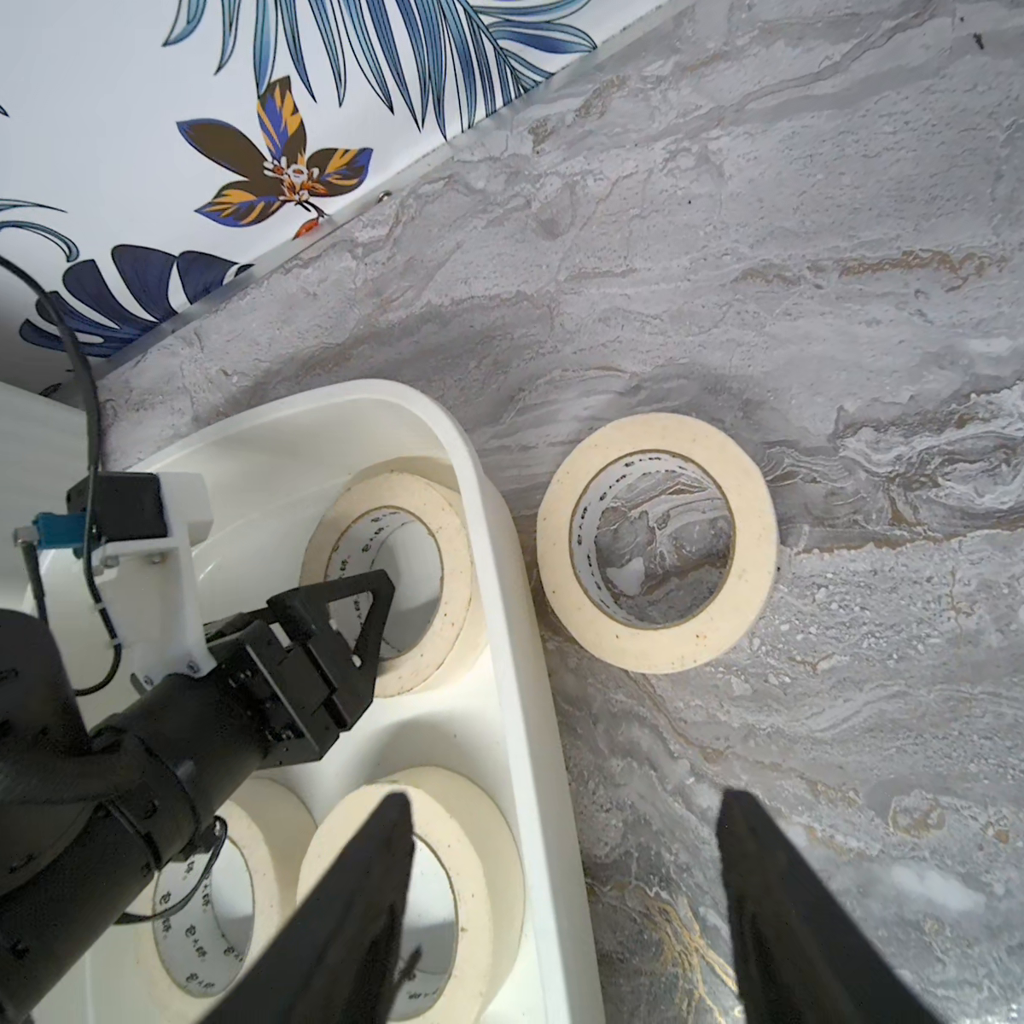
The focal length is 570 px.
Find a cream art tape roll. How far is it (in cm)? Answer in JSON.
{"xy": [657, 442], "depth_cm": 27.9}
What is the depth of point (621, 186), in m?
0.363
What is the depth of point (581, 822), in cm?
29.5
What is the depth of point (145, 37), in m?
0.356
